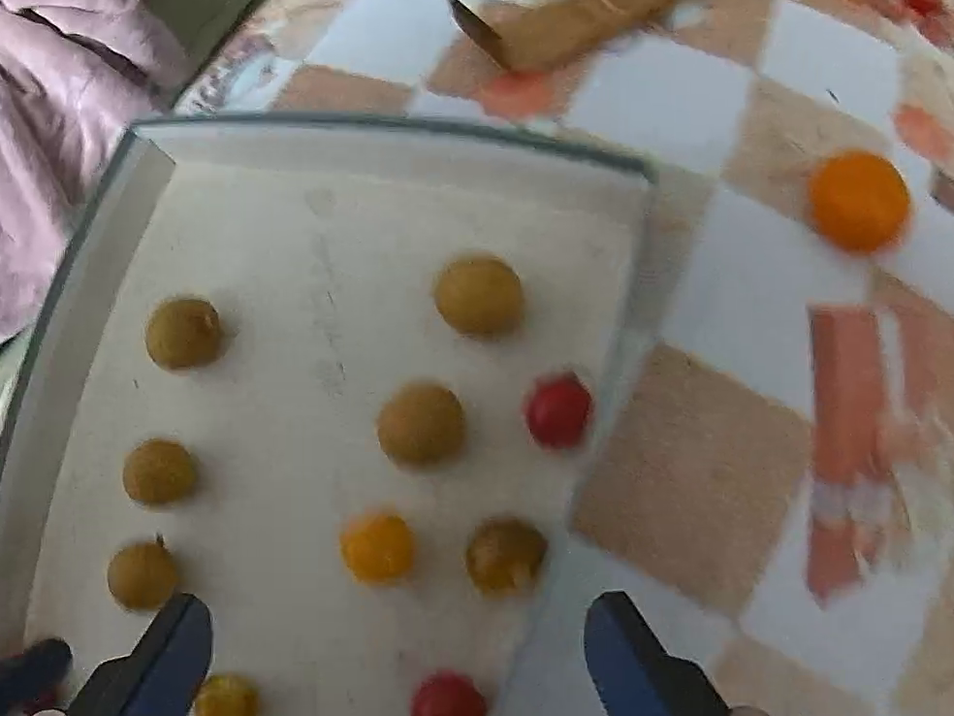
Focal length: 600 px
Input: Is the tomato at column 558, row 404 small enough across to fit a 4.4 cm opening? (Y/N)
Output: Y
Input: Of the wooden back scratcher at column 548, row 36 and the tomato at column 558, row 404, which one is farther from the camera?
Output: the wooden back scratcher
